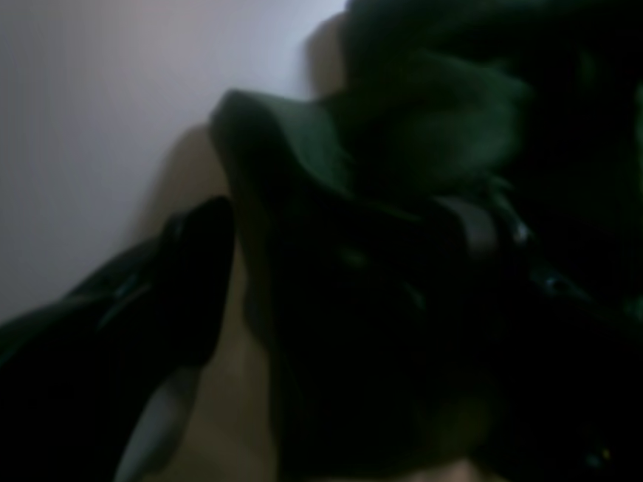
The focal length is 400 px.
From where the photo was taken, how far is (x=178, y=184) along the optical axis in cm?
14.3

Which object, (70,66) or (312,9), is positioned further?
(312,9)

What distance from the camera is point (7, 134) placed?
0.123 m

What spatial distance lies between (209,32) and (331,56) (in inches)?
2.05

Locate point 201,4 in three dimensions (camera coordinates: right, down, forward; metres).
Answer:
(-0.046, -0.093, 0.159)

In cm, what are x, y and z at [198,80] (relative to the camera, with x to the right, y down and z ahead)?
(-4.6, -6.0, 15.3)

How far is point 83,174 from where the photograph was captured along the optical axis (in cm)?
13.0

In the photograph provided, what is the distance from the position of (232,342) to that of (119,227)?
0.052 metres

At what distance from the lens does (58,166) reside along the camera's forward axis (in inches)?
5.02

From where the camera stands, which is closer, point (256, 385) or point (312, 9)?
point (256, 385)

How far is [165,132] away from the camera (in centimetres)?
14.4

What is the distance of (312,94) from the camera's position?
0.173 meters

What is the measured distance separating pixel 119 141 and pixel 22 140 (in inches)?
1.04

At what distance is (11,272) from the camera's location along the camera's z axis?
4.63 inches

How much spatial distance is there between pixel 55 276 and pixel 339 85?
12.8 cm

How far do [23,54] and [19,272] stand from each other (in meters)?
0.069

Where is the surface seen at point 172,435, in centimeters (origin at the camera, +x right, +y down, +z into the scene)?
(-4.7, 6.2, 12.9)

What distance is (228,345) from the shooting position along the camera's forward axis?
0.130 meters

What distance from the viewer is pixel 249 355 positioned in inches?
5.20

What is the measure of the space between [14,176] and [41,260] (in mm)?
26
